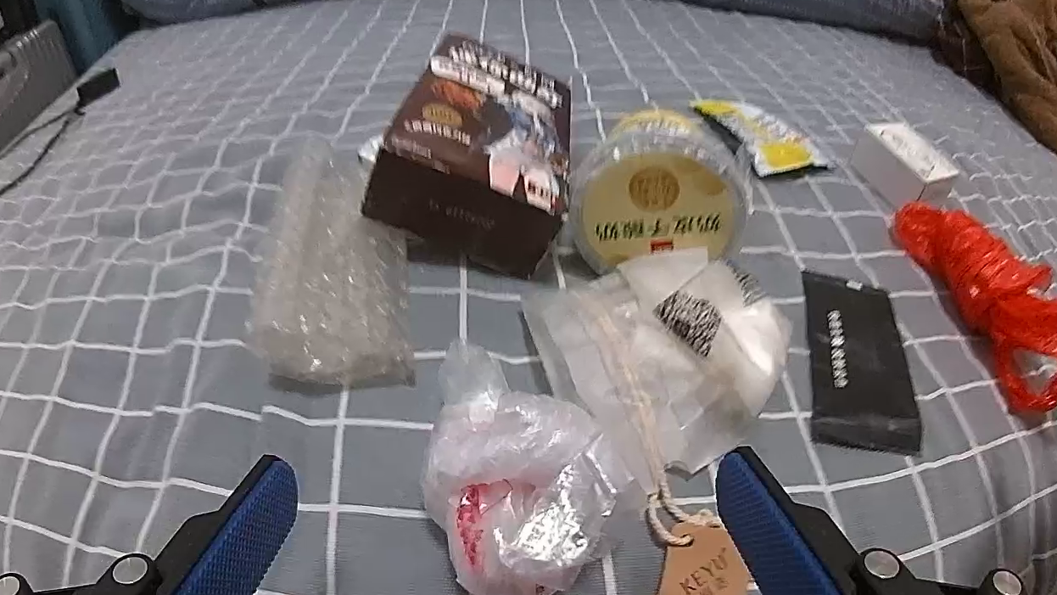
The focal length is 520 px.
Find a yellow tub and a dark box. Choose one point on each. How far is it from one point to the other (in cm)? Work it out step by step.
Yellow tub: pixel (657, 205), depth ~ 23.3 cm
Dark box: pixel (476, 161), depth ~ 22.6 cm
Difference across the image ~ 8.6 cm
Depth difference = 23.3 - 22.6 = 0.7 cm
Total distance = sqrt(difference across the image**2 + depth difference**2) = sqrt(8.6**2 + 0.7**2) = 8.6 cm
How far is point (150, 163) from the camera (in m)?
0.365
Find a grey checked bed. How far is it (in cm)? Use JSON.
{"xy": [86, 356], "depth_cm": 22.4}
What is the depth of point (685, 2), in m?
0.684
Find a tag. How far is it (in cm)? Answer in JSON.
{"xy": [702, 578], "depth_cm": 16.0}
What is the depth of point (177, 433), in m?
0.198
